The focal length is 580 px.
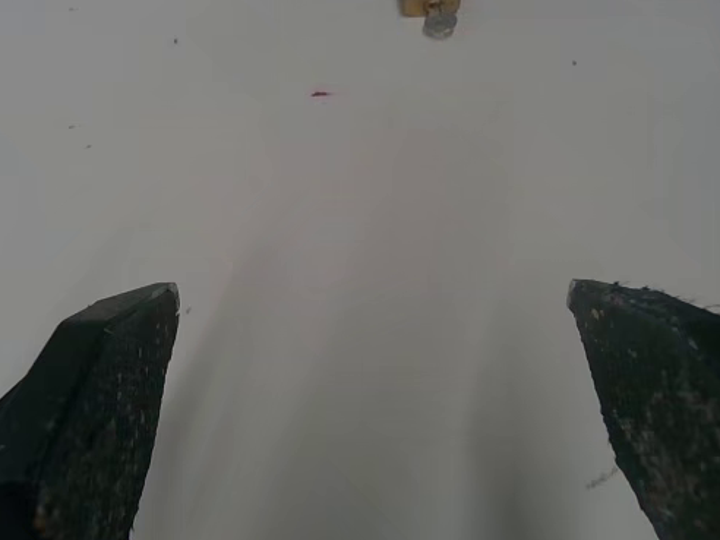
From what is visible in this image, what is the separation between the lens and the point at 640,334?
84 millimetres

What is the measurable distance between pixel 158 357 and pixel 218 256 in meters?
0.078

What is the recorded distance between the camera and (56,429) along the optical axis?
59 mm

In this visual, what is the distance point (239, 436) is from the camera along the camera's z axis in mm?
141

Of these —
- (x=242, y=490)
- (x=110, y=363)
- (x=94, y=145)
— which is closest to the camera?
(x=110, y=363)

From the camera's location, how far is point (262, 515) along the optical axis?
0.432 ft

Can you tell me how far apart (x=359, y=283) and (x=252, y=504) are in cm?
6.4

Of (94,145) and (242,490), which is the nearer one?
(242,490)

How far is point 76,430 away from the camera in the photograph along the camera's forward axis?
0.062 meters

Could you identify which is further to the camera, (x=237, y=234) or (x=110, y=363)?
(x=237, y=234)

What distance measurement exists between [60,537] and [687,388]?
7.4 centimetres

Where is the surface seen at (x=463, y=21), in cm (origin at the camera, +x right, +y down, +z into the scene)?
(4.1, -10.0, 23.0)

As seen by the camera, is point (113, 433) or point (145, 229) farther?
point (145, 229)

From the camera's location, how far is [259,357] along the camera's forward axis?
0.153m

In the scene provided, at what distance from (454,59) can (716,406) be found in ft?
0.581

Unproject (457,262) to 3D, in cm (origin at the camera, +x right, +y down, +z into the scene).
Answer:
(2.8, -0.2, 16.8)

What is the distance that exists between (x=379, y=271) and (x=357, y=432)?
0.150 ft

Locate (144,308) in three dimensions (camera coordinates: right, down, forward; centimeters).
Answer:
(-3.3, 0.6, 8.6)

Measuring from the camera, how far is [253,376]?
0.150m

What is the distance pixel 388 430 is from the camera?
0.472 ft

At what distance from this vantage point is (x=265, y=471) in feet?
0.450

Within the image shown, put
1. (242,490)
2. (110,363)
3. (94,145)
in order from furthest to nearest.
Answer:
1. (94,145)
2. (242,490)
3. (110,363)

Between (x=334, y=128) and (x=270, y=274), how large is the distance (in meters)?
0.060
